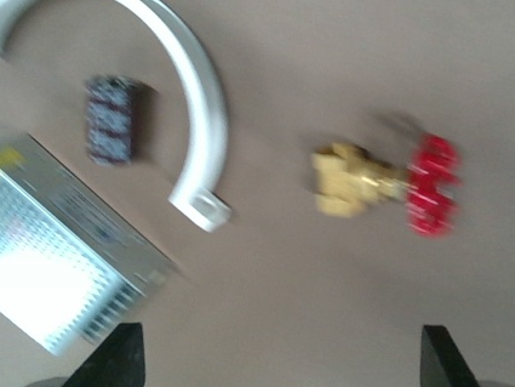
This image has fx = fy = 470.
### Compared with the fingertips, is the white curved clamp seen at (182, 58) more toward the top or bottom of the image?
The white curved clamp seen at (182, 58) is closer to the top edge than the fingertips.

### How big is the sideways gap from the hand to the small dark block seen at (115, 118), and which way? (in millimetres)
101mm left, more or less.

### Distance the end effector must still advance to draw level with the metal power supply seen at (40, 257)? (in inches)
That'd be 5.2in.

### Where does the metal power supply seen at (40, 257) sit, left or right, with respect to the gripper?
I'd say left.

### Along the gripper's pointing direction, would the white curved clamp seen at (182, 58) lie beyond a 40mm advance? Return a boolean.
true

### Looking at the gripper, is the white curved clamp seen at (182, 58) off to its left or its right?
Should be left.

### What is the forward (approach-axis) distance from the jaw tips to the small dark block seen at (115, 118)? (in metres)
0.108m in the pointing direction.

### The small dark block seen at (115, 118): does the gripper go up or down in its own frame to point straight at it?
Move up.

